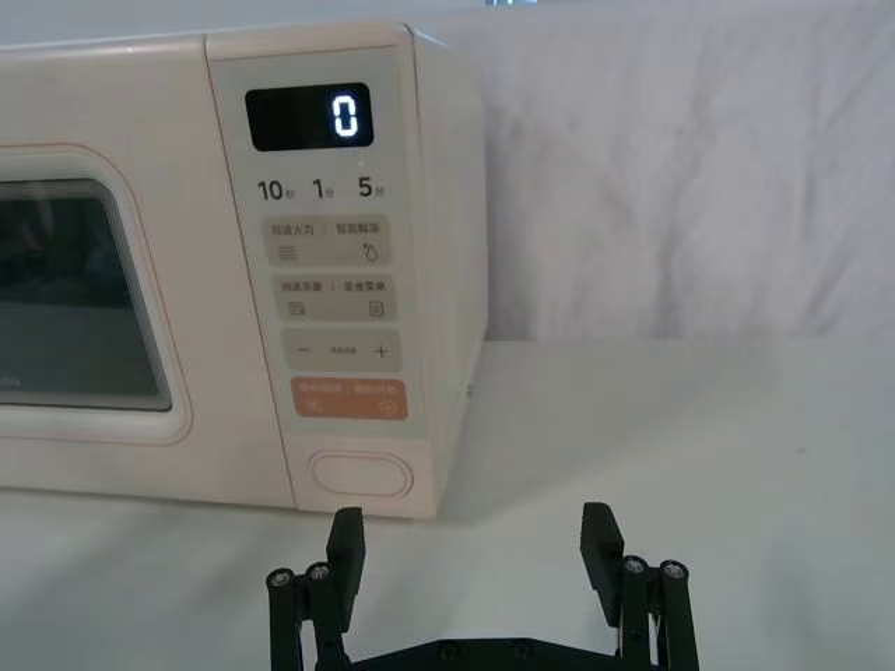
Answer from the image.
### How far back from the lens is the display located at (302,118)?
about 219 millimeters

